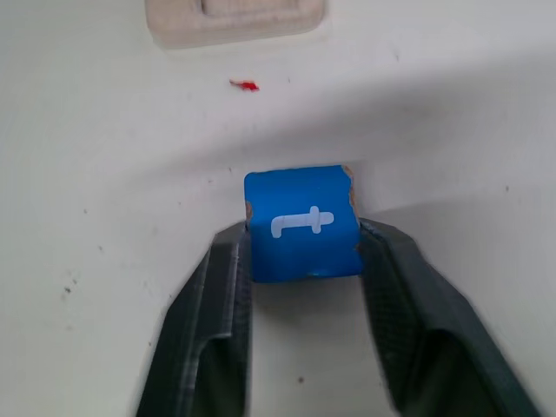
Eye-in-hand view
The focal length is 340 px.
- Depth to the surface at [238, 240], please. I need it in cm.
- 8.3 cm.
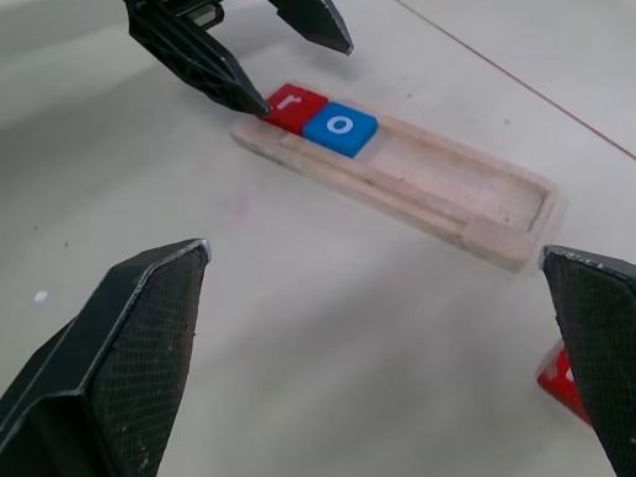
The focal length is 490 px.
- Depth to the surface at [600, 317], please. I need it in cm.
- 7.9 cm.
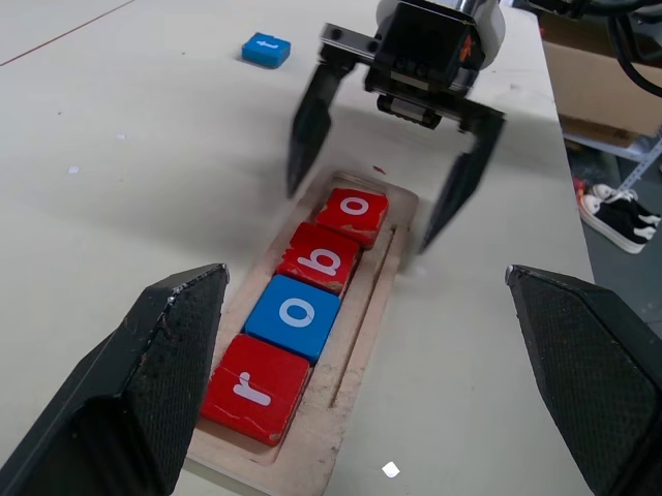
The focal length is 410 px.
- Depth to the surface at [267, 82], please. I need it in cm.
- 30.2 cm.
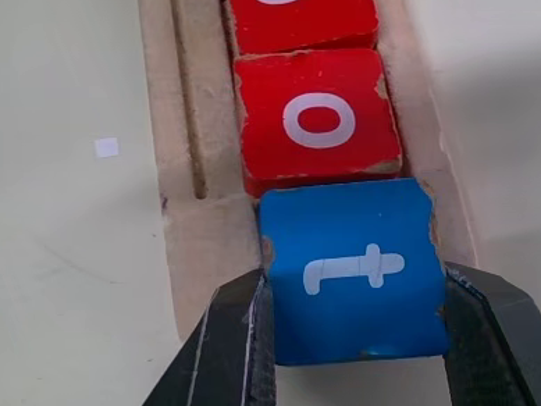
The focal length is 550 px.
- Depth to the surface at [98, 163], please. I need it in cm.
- 12.2 cm.
